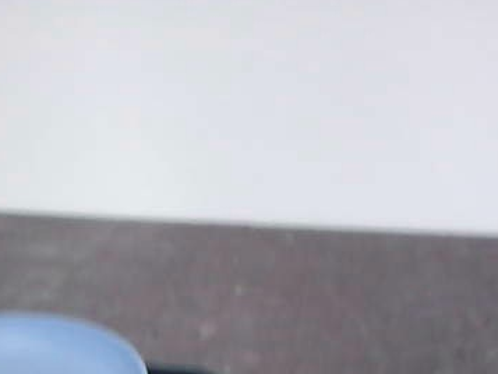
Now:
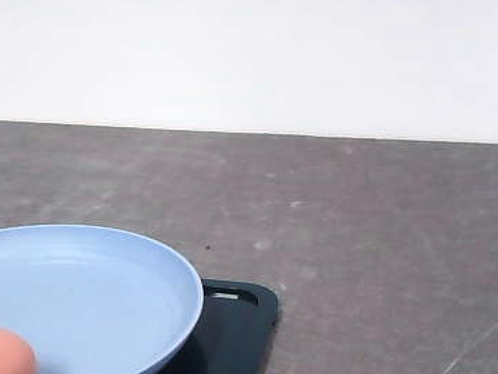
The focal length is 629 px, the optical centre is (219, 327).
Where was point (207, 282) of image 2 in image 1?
[153, 370]
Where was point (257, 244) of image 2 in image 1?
[202, 331]
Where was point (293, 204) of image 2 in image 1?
[237, 290]
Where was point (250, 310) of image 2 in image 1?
out of view
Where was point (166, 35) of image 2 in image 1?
[115, 132]
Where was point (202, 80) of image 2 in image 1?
[150, 173]
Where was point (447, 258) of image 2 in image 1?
[381, 342]
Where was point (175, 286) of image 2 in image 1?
out of view
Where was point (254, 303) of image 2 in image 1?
out of view
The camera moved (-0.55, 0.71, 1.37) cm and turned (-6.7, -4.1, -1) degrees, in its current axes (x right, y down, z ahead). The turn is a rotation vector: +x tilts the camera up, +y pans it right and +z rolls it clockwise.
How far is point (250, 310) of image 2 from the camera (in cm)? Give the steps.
In image 1: out of view, so can't triangulate
Estimated depth ≈ 38.9 cm
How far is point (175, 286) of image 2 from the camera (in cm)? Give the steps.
In image 1: out of view, so can't triangulate
Estimated depth ≈ 37.7 cm
